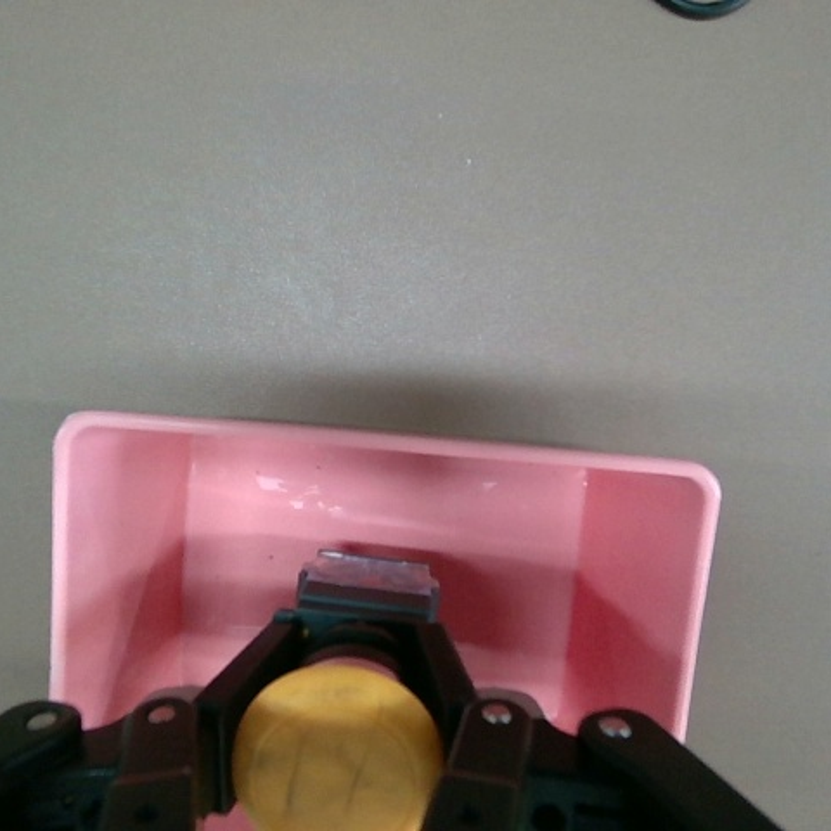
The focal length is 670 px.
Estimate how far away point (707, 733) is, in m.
0.228
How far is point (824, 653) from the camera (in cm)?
22.6
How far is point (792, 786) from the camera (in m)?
0.231
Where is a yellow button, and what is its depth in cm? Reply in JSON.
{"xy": [338, 745], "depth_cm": 11.7}
